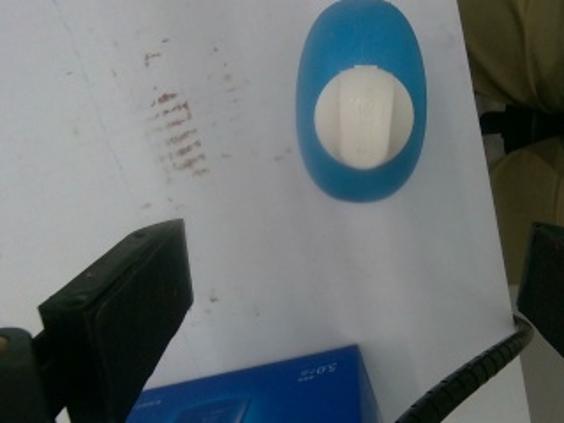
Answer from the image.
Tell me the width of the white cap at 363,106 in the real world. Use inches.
1.3 in
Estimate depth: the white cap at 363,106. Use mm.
122 mm
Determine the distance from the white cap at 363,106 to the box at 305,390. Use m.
0.270 m
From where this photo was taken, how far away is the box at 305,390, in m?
0.319 m
